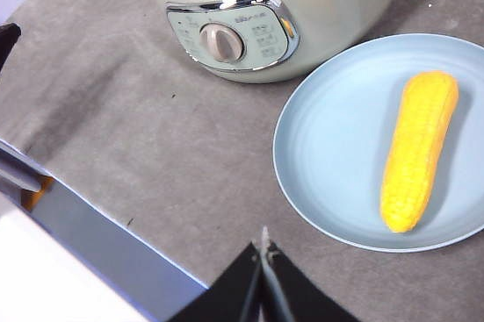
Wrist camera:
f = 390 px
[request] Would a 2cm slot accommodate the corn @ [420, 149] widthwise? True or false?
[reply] false
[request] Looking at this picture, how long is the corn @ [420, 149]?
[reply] 13.0cm
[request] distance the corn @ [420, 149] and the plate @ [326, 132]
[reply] 9.7cm
